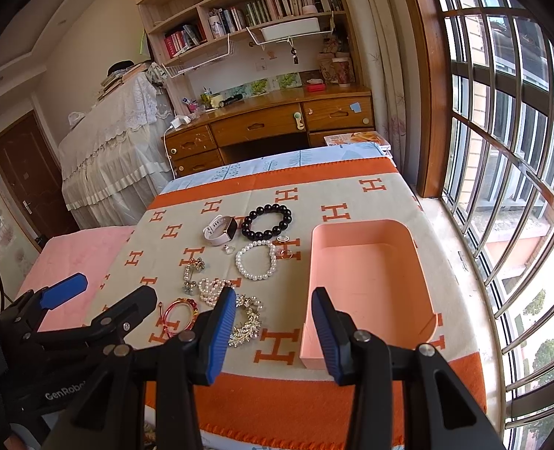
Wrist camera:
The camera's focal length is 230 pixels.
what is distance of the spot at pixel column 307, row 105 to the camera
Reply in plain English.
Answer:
From where the picture was taken, the spot at pixel column 307, row 105 is about 958 mm away.
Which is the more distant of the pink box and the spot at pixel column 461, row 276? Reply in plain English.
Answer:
Checking the pink box against the spot at pixel column 461, row 276, the farther from the camera turns out to be the spot at pixel column 461, row 276.
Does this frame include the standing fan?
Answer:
No
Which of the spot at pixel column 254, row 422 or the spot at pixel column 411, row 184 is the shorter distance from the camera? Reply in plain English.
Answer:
Comparing how far the spot at pixel column 254, row 422 and the spot at pixel column 411, row 184 are from the camera, the nearer is the spot at pixel column 254, row 422.
